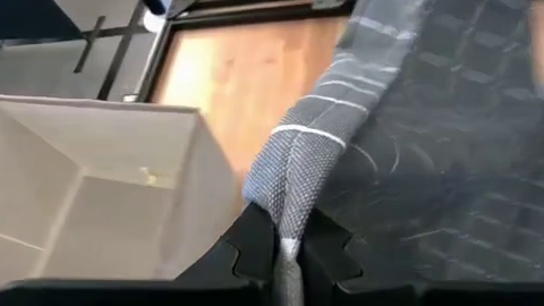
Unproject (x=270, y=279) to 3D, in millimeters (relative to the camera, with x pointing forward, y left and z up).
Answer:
(61, 0, -21)

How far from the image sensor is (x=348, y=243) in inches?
2.87

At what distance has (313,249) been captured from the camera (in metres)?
0.07

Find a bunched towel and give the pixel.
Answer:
(447,105)

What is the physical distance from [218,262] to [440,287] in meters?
0.04

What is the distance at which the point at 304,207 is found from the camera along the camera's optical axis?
8.1 cm

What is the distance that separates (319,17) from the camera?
2.027ft

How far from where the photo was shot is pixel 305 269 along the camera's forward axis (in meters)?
0.07

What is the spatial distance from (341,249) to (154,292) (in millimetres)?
44

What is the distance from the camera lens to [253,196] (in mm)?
89

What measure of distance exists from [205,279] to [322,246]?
0.03m

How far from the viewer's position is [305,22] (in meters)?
0.62

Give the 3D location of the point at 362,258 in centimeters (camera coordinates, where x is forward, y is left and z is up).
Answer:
(6.7, -1.6, -1.9)

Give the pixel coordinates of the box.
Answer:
(59, 207)

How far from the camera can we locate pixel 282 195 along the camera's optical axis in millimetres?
84

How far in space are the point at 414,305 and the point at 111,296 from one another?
30 mm
